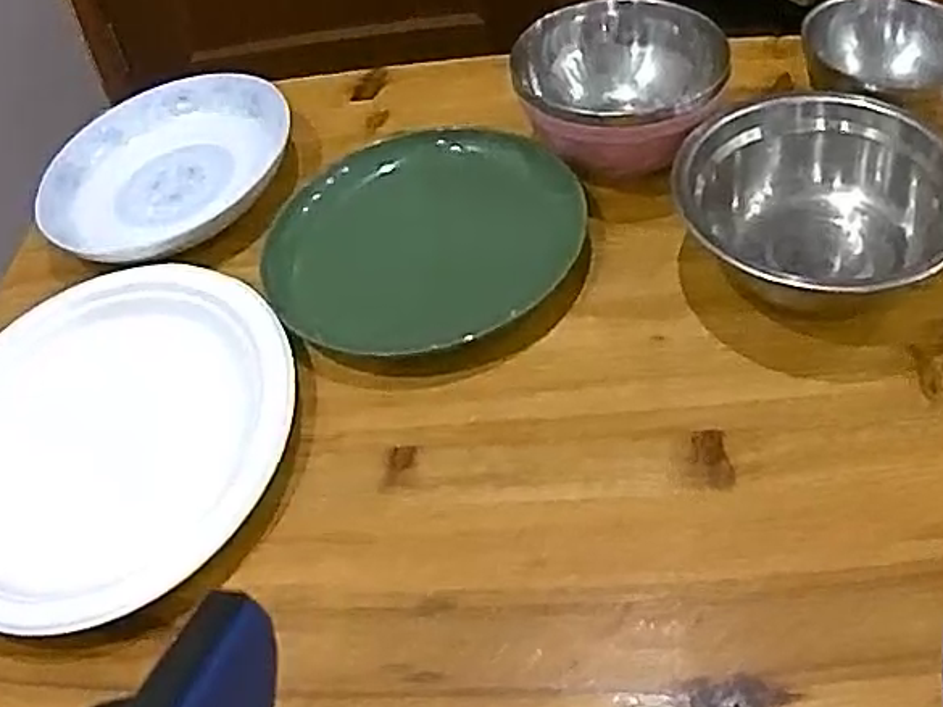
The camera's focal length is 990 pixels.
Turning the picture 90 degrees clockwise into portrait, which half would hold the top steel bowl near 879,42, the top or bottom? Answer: bottom
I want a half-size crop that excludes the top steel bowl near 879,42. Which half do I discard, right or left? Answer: right
